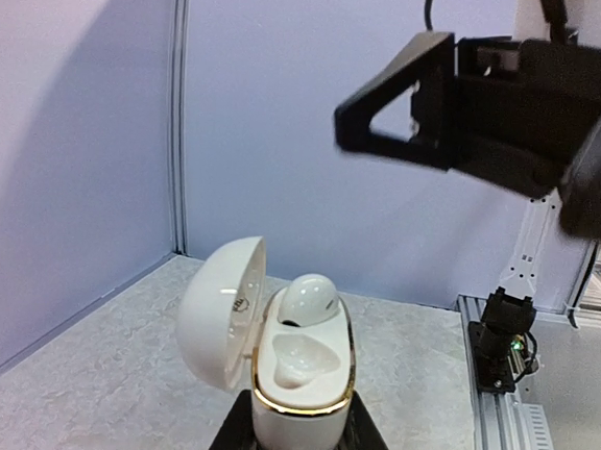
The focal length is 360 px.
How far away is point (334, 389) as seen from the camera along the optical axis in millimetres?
65

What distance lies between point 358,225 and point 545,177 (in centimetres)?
66.2

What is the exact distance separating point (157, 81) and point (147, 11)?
172 millimetres

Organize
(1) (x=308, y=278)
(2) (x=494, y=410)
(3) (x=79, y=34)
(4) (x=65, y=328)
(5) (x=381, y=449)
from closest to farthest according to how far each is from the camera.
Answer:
(5) (x=381, y=449) → (1) (x=308, y=278) → (2) (x=494, y=410) → (3) (x=79, y=34) → (4) (x=65, y=328)

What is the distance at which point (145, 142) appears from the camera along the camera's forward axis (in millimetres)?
760

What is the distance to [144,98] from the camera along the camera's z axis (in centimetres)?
72.6

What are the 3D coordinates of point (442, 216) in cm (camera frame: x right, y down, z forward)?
(30.5, -1.9, 72.0)

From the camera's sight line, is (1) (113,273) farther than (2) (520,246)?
Yes

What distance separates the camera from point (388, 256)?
0.785m

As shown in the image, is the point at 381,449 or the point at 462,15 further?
the point at 462,15

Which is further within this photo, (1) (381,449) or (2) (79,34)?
(2) (79,34)

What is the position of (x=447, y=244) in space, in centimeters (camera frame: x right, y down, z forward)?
(32.1, 4.2, 73.4)

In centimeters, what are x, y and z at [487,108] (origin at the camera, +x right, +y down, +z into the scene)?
(8.5, -5.2, 14.0)

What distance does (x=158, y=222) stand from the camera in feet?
2.818

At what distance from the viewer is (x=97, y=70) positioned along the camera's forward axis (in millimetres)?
571

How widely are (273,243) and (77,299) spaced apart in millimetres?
475

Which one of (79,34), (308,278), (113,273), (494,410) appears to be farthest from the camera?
(113,273)

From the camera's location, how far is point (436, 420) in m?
0.430

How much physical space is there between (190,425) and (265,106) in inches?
25.54

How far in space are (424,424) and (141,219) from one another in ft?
2.389

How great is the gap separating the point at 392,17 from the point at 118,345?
0.811 m

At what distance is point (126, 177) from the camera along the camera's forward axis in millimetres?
721

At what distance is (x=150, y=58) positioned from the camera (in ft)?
2.329
